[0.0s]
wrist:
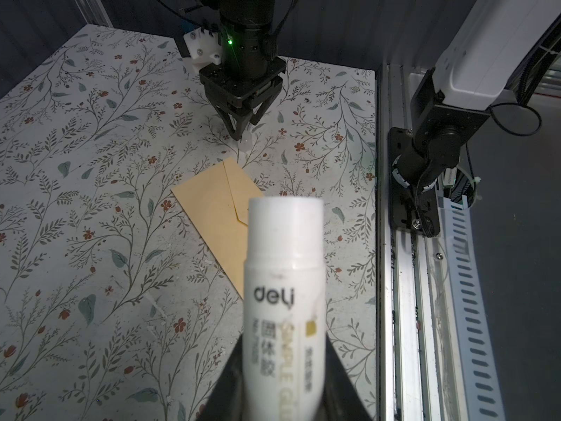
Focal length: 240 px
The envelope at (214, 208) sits 13.9 inches from the camera.
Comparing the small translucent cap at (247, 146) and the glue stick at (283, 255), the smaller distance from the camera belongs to the glue stick.
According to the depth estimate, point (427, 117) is 10.9 inches from the camera.
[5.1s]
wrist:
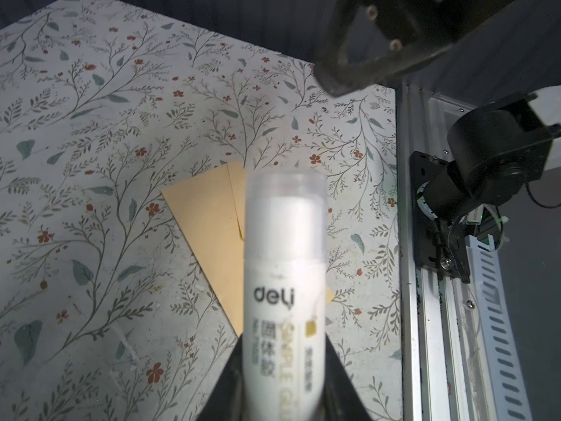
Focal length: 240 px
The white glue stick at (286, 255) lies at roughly 2.4 inches from the camera.
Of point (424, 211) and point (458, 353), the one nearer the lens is point (458, 353).
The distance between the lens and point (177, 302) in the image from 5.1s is 9.5 inches.
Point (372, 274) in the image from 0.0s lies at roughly 12.6 inches from the camera.
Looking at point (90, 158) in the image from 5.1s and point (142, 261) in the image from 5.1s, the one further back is point (90, 158) in the image from 5.1s.
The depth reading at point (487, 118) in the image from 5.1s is 9.8 inches.
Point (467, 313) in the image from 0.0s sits 11.8 inches from the camera.
